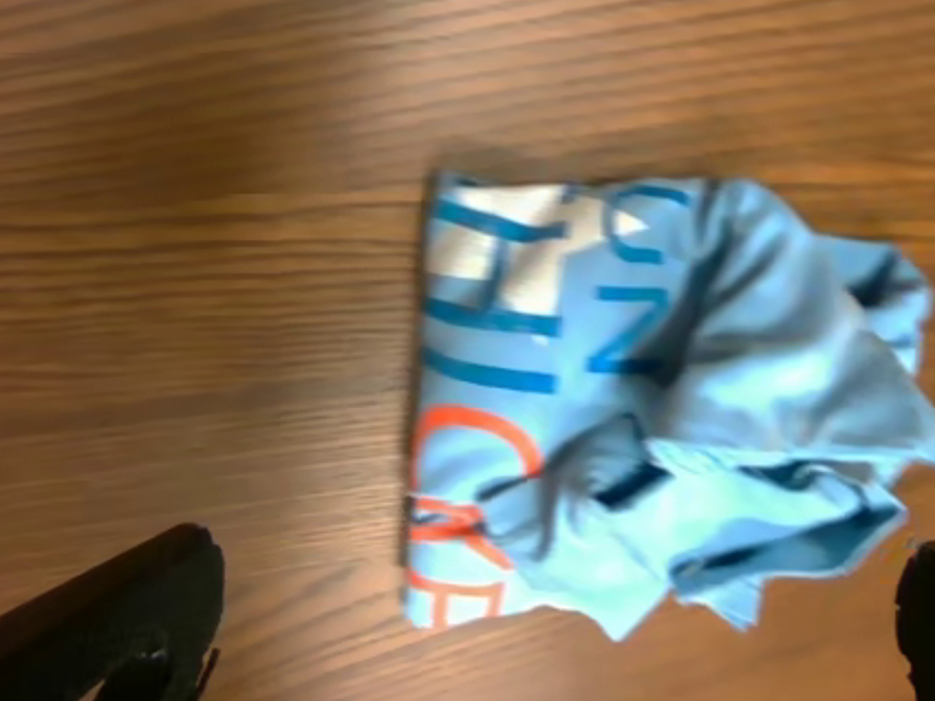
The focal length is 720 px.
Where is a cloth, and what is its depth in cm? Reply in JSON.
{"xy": [678, 419], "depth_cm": 25.2}
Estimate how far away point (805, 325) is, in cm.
26.9
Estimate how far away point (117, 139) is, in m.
0.23
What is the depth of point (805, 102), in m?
0.30
